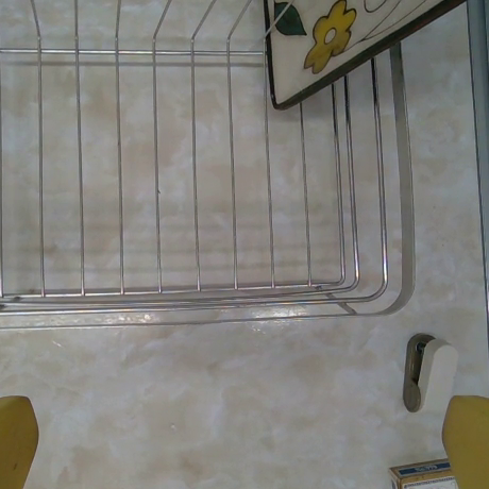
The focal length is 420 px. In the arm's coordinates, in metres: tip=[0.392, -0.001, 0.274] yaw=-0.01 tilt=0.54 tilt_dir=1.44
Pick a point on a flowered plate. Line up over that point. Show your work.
Flowered plate: pixel (319, 39)
Going straight down, the gripper lands at: (216, 328)
Gap right in the image ≈ 0.072 m
Gap up in the image ≈ 0.210 m
Image right, in the arm's axes = (cos(yaw), sin(yaw)) = (cos(-0.01), sin(-0.01)) = (1.000, -0.010)
Image up, in the arm's axes = (-sin(yaw), cos(yaw)) = (0.010, 1.000)
Move = gap right * image right + gap up * image up = 0.072 * (1.000, -0.010) + 0.210 * (0.010, 1.000) = (0.074, 0.209) m
Goal = tip + move = (0.392, -0.001) + (0.074, 0.209) = (0.466, 0.208) m
Length of the move = sqrt(0.074^2 + 0.209^2) = 0.222 m
Lined up to begin with (within 0.02 m)? 0.222 >= 0.02, so no
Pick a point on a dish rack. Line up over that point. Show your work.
Dish rack: pixel (118, 180)
Going straight down, the gripper lands at: (216, 328)
Gap right in the image ≈ -0.083 m
Gap up in the image ≈ 0.125 m
Image right, in the arm's axes = (cos(yaw), sin(yaw)) = (cos(-0.01), sin(-0.01)) = (1.000, -0.010)
Image up, in the arm's axes = (-sin(yaw), cos(yaw)) = (0.010, 1.000)
Move = gap right * image right + gap up * image up = -0.083 * (1.000, -0.010) + 0.125 * (0.010, 1.000) = (-0.082, 0.126) m
Goal = tip + move = (0.392, -0.001) + (-0.082, 0.126) = (0.310, 0.125) m
Length of the move = sqrt((-0.082)^2 + 0.126^2) = 0.150 m
Lined up to begin with (within 0.02 m)? 0.150 >= 0.02, so no
